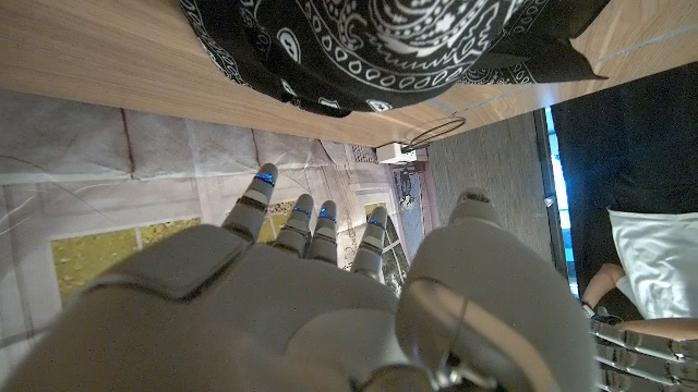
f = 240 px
The real-world distance between the spot at pixel x=203, y=139 and the spot at pixel x=249, y=121 is approximately 80 mm.
Of the two, the spot at pixel x=494, y=133 and the spot at pixel x=203, y=139, the farther is the spot at pixel x=494, y=133.
The distance from the spot at pixel x=615, y=306 to the spot at pixel x=187, y=176 is 1687 mm.
